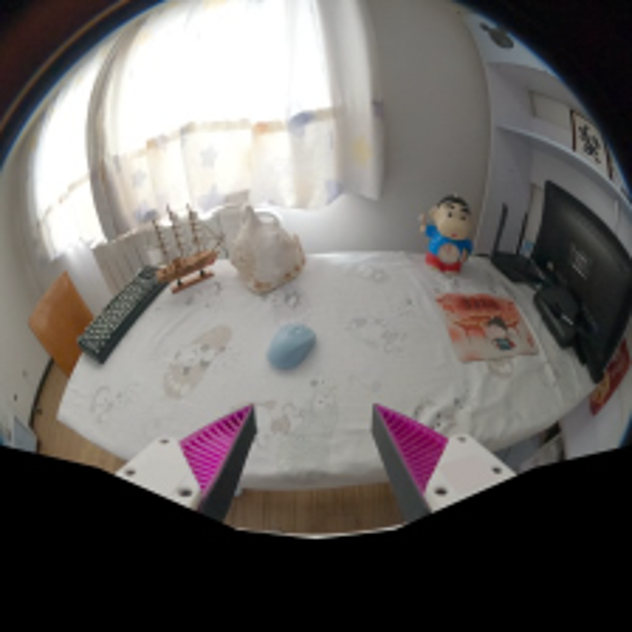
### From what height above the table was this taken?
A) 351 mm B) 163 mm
A

